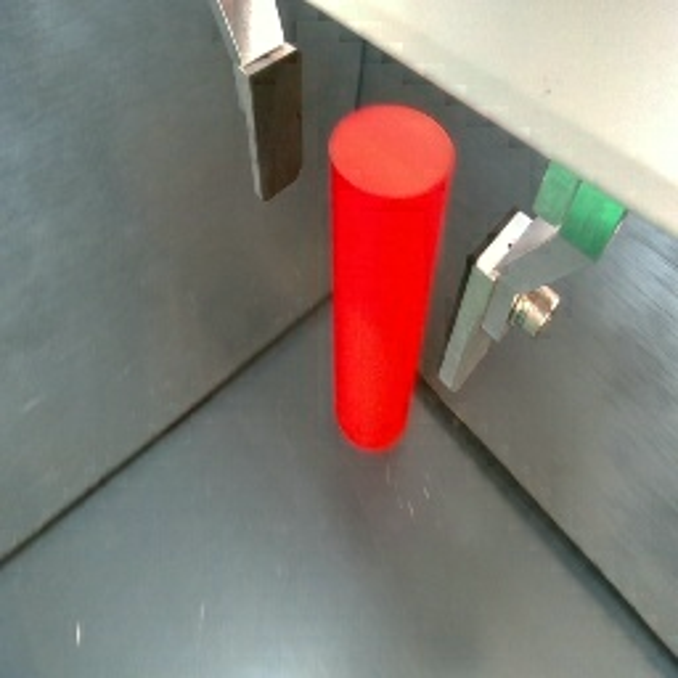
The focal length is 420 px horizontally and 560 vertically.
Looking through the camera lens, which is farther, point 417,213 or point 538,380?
point 538,380

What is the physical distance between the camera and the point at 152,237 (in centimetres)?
26.6

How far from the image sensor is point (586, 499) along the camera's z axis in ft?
0.75

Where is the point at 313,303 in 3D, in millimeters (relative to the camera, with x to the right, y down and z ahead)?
(-13, -23, 323)

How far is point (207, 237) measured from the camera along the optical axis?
282 mm

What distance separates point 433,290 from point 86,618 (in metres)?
0.26

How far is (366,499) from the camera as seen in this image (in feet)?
0.85

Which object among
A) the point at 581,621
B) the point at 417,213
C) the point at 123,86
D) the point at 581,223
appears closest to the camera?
the point at 581,223

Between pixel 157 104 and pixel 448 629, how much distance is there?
29.2 centimetres

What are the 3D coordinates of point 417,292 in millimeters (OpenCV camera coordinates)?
(39, -17, 190)

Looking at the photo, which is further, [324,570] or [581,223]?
[324,570]

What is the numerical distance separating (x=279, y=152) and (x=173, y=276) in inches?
6.00

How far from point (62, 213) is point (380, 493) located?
22.9 centimetres

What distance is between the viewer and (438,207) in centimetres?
16.8

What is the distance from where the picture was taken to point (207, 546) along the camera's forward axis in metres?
0.25

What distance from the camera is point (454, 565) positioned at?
0.24 meters

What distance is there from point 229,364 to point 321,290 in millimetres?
84

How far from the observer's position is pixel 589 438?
0.23 meters

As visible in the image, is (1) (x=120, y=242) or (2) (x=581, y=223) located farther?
(1) (x=120, y=242)

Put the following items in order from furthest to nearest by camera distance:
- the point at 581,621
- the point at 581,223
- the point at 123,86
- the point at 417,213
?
the point at 123,86, the point at 581,621, the point at 417,213, the point at 581,223

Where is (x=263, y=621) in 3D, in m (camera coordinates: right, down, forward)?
(-0.037, 0.115, 0.226)

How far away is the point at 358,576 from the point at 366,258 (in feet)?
0.46

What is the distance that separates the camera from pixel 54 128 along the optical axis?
23.9cm
